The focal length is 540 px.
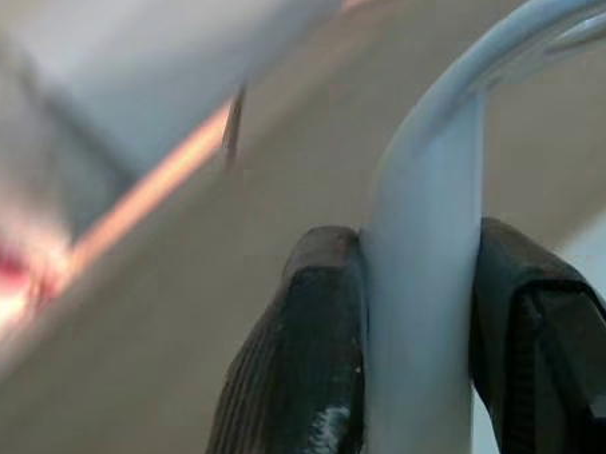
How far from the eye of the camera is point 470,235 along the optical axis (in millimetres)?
82

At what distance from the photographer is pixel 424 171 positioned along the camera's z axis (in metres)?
0.080

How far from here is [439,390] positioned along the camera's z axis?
0.084 m

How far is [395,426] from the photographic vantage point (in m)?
0.086

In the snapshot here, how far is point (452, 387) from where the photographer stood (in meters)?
0.084

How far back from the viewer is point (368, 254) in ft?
0.280

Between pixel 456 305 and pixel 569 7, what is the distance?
0.145 ft

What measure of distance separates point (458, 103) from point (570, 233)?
0.852m

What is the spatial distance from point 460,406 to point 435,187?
35 millimetres

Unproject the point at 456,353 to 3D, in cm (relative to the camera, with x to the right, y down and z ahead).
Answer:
(2.4, 2.0, 8.3)

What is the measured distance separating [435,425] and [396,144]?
0.045 metres

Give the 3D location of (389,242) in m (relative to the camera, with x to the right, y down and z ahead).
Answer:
(0.013, 0.002, 0.083)

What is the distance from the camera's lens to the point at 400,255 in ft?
0.270

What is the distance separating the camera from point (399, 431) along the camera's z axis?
0.281 ft
